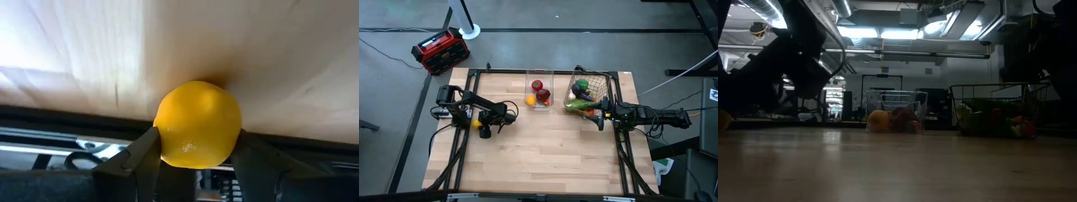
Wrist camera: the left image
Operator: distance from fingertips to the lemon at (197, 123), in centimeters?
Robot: 2.4cm
